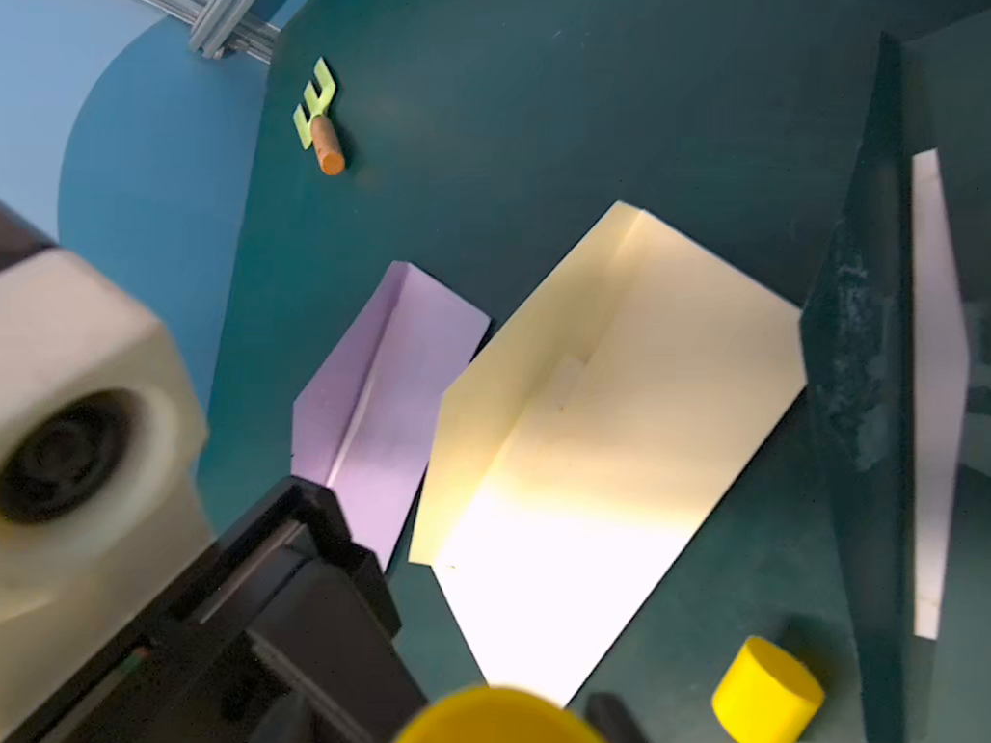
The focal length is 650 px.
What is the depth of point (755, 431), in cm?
24.9
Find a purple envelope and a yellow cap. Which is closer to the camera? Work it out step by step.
Purple envelope: pixel (367, 404), depth ≈ 48.1 cm
Yellow cap: pixel (766, 702), depth ≈ 21.0 cm
Depths: 21.0 < 48.1
Answer: yellow cap
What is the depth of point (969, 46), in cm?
21.8
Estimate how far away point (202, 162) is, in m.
0.795
